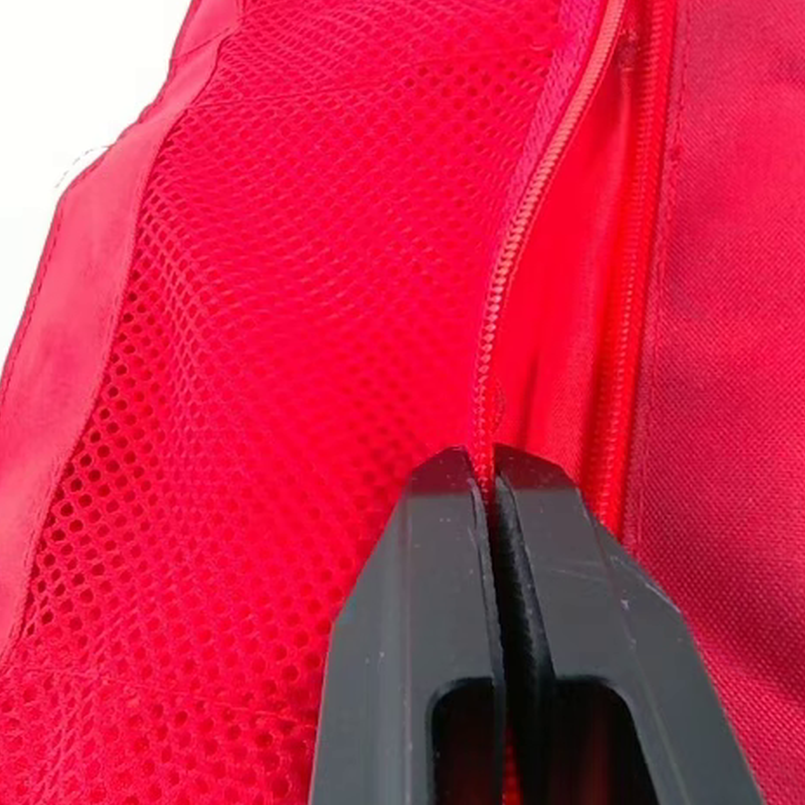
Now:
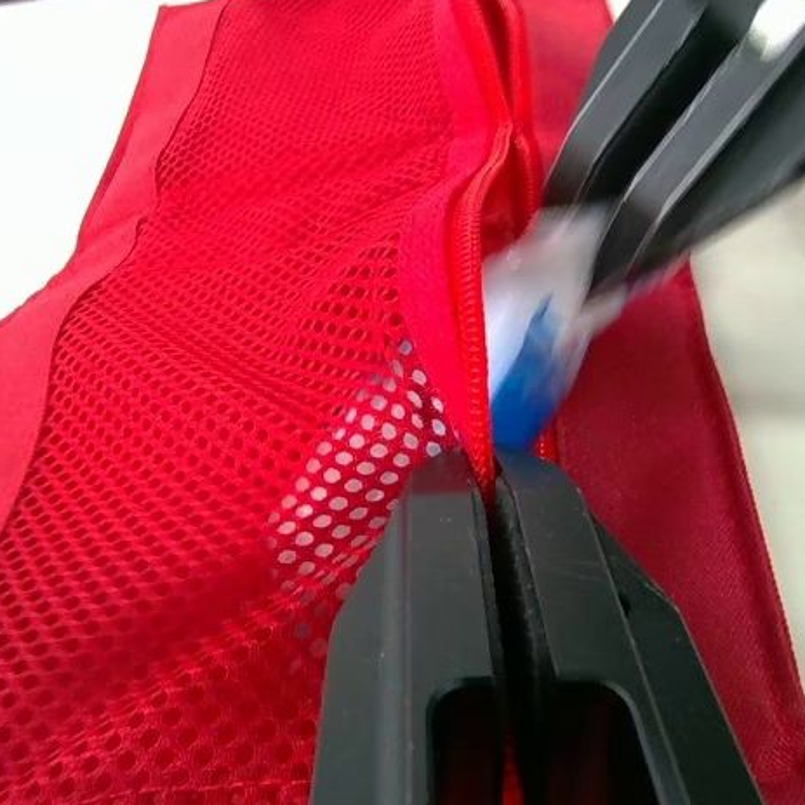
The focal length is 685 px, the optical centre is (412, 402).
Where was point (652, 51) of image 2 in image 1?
out of view
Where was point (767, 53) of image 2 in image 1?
out of view
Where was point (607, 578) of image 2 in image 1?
on the gripper
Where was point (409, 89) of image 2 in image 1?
out of view
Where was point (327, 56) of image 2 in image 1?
out of view
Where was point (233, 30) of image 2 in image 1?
out of view
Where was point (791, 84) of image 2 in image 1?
out of view
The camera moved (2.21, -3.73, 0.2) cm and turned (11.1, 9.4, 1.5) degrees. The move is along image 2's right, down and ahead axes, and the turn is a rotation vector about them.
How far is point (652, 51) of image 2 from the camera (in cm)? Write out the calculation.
Match in image 1: out of view, so can't triangulate
Depth by eye ≈ 10.5 cm
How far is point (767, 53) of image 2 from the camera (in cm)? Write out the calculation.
Match in image 1: out of view, so can't triangulate
Depth by eye ≈ 9.4 cm
